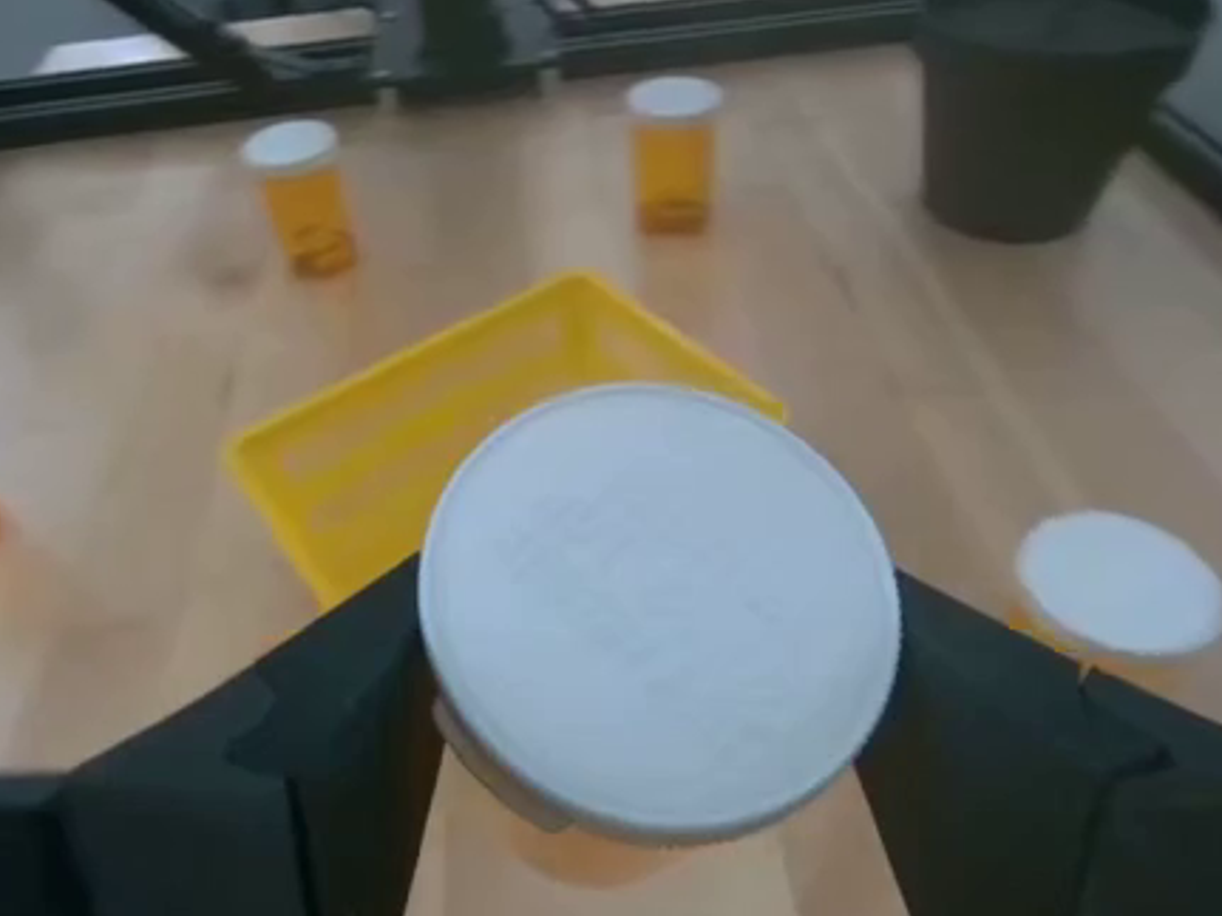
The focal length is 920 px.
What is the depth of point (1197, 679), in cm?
28.3
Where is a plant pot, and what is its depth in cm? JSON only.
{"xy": [1044, 75], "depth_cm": 37.9}
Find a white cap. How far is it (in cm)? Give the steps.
Position in the image: (659, 611)
Edge pixels: (439, 503), (875, 721)
Size in the image = √((875 - 439)² + (721 - 503)²) = 487 px
Physical size ≈ 4.6 cm
Distance from the camera = focal length × physical size / size in the image = 920 × 4.6 / 487 = 8.7 cm
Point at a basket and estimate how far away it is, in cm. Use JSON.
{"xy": [344, 463], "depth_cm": 32.5}
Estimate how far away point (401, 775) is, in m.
0.084
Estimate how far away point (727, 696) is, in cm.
8.3
